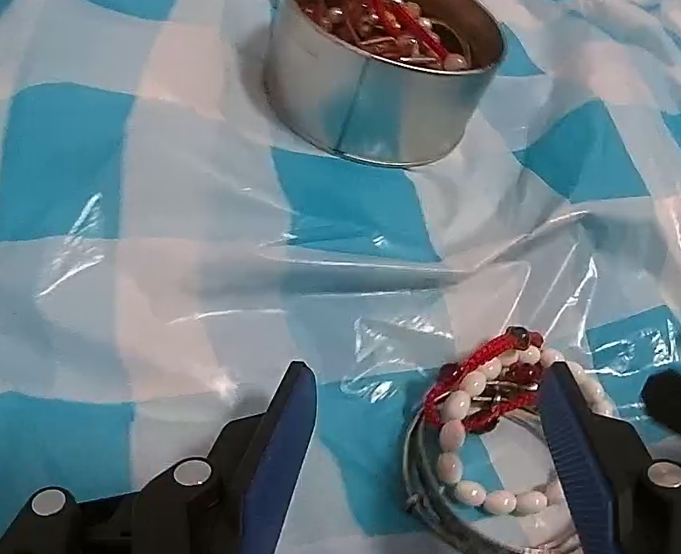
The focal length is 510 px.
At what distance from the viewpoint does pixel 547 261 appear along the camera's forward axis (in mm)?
182

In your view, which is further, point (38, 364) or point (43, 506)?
point (38, 364)

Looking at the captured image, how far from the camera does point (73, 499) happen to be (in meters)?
0.076

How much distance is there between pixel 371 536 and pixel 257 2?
24.4 cm

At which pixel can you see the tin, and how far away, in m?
[383,69], 0.166 m

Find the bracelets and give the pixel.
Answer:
[495,436]

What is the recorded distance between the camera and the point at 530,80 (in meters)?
0.252

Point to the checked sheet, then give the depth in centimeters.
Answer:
(54, 136), 15.2 centimeters

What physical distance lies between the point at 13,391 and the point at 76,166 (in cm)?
7.5

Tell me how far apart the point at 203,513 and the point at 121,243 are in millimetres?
103

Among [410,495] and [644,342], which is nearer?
[410,495]

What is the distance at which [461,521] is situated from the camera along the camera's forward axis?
12.8 centimetres

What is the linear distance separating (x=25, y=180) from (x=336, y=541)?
0.147m

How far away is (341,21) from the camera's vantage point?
21.7 cm

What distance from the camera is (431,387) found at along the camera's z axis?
16.0cm

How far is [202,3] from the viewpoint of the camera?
213 mm

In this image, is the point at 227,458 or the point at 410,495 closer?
the point at 227,458

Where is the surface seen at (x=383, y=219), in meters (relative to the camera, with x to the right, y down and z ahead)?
(0.015, -0.021, 0.184)

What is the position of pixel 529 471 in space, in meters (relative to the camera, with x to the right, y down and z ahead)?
(0.059, 0.064, 0.150)

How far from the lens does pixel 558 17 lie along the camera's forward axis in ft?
0.957
